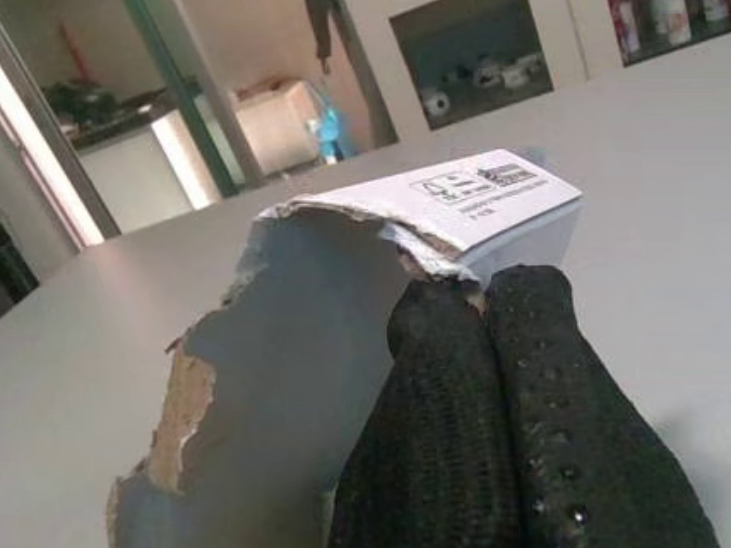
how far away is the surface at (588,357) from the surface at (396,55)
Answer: 46.5 inches.
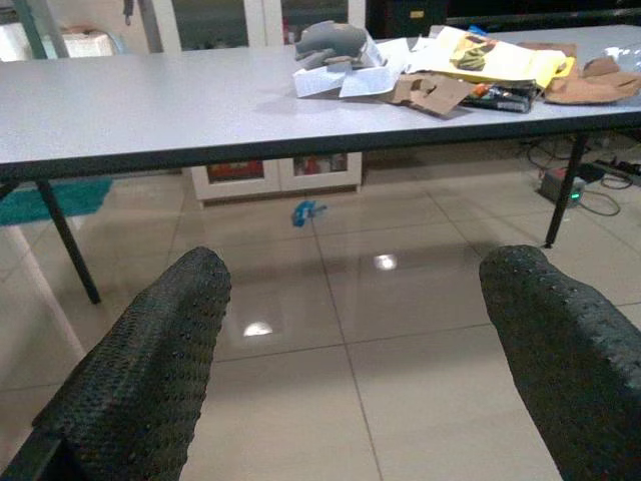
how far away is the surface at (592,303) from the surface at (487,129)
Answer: 17.7 inches.
